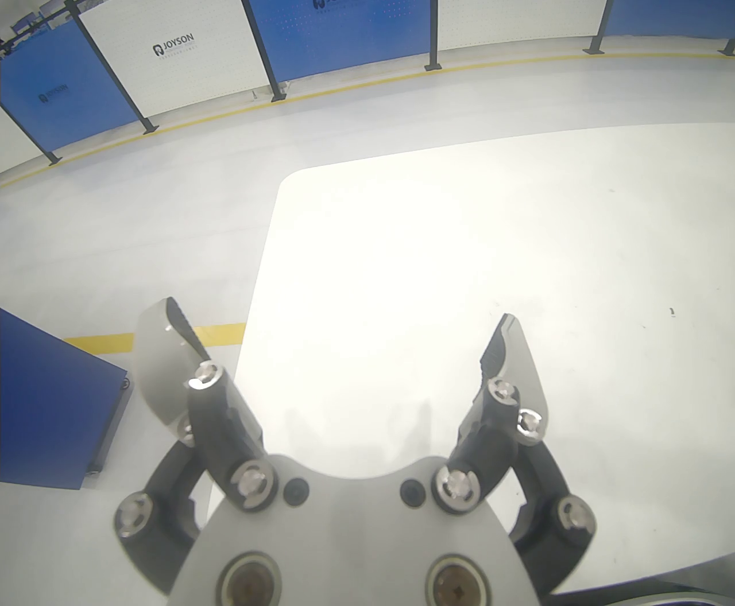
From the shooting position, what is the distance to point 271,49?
229.8 cm

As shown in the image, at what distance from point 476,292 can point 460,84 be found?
260.9 centimetres

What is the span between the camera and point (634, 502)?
0.626 ft

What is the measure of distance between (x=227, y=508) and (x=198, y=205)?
217.8cm

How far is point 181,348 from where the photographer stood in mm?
84

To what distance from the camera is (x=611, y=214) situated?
35.4 cm

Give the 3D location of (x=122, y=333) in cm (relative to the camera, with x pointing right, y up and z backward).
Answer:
(-119.3, -15.4, -134.9)

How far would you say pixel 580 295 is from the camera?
11.71 inches

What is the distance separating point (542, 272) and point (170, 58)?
3561mm

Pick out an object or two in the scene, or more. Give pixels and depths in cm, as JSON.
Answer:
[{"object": "table", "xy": [459, 229], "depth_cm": 38.4}]

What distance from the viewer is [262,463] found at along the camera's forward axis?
0.064 meters

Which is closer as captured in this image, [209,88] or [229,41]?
[229,41]

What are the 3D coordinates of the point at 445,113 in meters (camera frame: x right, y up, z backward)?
(0.637, 1.359, -1.923)

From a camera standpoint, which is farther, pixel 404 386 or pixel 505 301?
pixel 505 301

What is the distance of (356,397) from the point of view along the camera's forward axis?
278 millimetres

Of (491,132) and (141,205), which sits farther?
(141,205)

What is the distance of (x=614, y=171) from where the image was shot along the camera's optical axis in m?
0.399

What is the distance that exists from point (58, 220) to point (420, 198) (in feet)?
10.448
